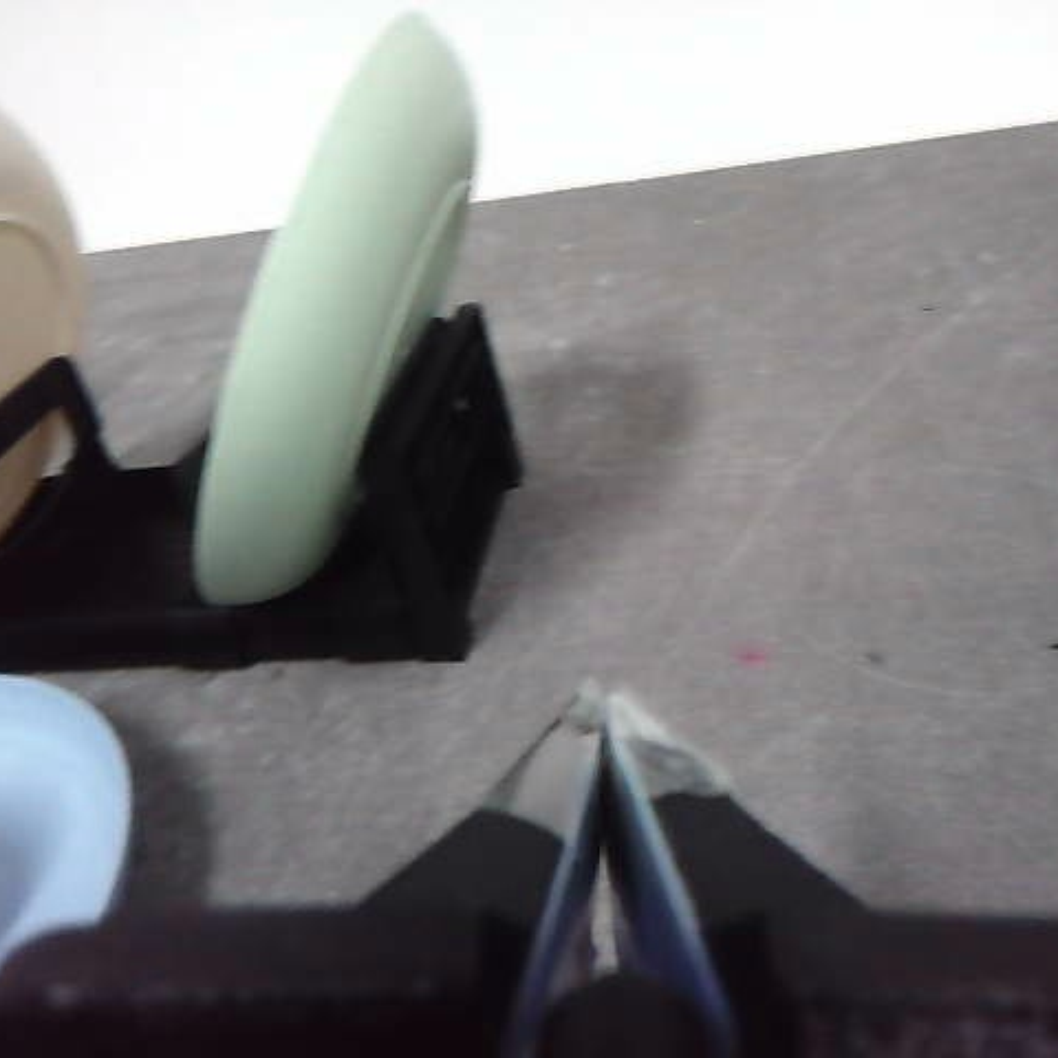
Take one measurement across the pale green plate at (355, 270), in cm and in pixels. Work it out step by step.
Actual span: about 17.3 cm
Edge pixels: (214, 603), (450, 52)
Apparent span = sqrt((450 - 214)^2 + (603 - 52)^2) = 599 px
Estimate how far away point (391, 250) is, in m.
0.253
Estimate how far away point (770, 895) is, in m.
0.081
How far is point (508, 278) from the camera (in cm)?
61.0
